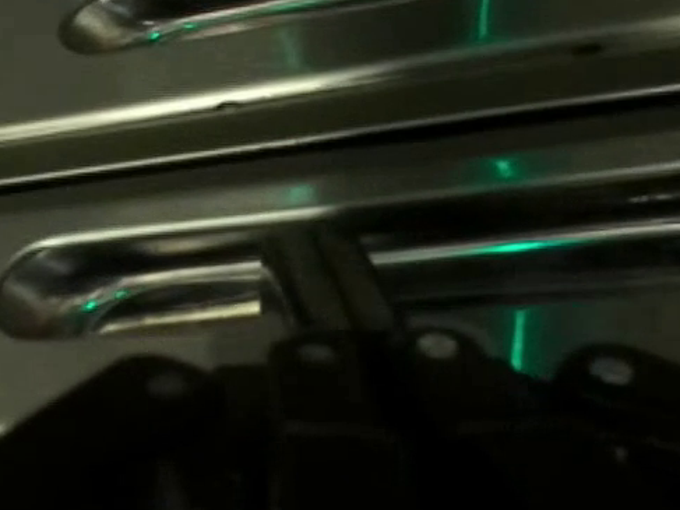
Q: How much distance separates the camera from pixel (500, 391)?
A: 120mm.
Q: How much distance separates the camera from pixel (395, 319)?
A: 144mm.
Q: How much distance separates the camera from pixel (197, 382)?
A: 121mm.
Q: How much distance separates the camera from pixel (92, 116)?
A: 227mm.
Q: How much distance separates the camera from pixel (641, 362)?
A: 130mm.
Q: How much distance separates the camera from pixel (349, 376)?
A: 123mm.
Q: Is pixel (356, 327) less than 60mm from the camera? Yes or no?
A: No.
